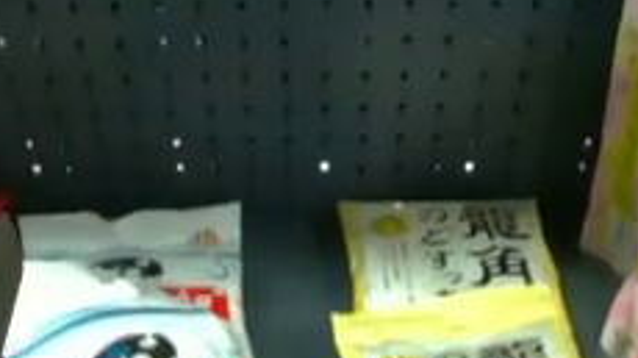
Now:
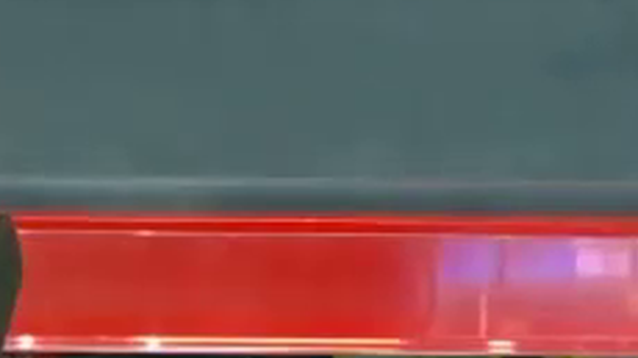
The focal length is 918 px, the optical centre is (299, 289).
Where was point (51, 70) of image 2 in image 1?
out of view
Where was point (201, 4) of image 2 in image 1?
out of view
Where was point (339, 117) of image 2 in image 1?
out of view
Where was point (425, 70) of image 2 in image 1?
out of view
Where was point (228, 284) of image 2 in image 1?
out of view
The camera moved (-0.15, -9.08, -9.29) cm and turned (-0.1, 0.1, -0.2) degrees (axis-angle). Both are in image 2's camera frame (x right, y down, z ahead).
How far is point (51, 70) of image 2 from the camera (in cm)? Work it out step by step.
Same point in image 1: out of view, so can't triangulate
Depth ≈ 25.9 cm
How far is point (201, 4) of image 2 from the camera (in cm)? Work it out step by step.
Same point in image 1: out of view, so can't triangulate
Depth ≈ 28.5 cm
